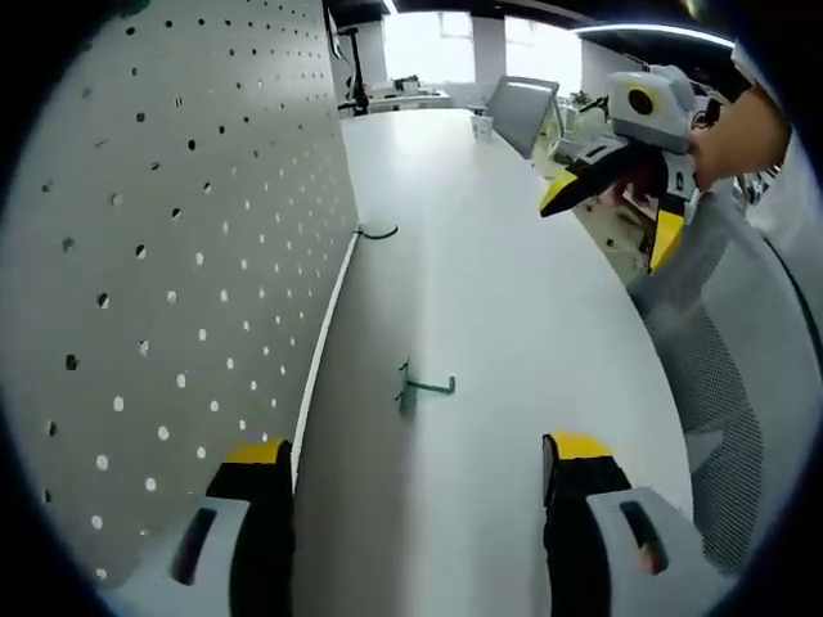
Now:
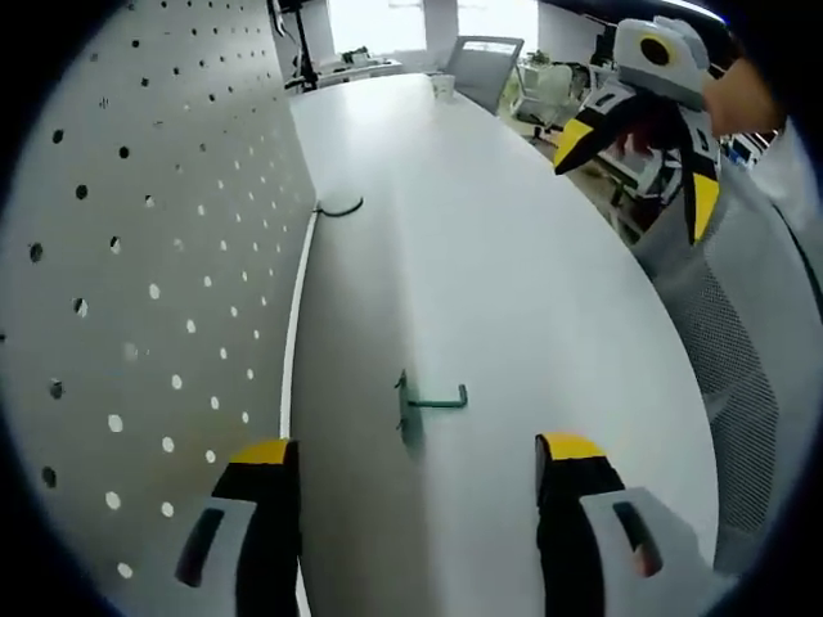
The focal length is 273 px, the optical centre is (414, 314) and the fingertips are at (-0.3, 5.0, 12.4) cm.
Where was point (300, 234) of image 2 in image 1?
[341, 249]
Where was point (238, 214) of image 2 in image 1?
[279, 214]
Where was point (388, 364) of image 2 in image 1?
[398, 353]
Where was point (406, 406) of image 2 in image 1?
[406, 384]
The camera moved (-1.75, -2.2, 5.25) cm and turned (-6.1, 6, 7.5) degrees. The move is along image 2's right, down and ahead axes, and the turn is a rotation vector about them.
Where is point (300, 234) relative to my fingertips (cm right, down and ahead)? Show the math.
In image 1: (341, 249)
Lens distortion: too large to triangulate
Depth by eye ~ 24.0 cm
Right of the camera ~ -11.1 cm
Down from the camera ~ -7.7 cm
From the fingertips = (right, down, depth) - fingertips = (-11.1, -7.7, 24.0) - (-0.3, 5.0, 12.4) = (-10.8, -12.7, 11.6) cm
Between the fingers? no
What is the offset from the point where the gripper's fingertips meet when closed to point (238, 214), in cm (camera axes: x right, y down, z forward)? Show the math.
In image 1: (279, 214)
Lens distortion: too large to triangulate
Depth by eye ~ 13.2 cm
Right of the camera ~ -10.7 cm
Down from the camera ~ -6.1 cm
From the fingertips = (right, down, depth) - fingertips = (-10.7, -6.1, 13.2) - (-0.3, 5.0, 12.4) = (-10.4, -11.1, 0.8) cm
Between the fingers? no
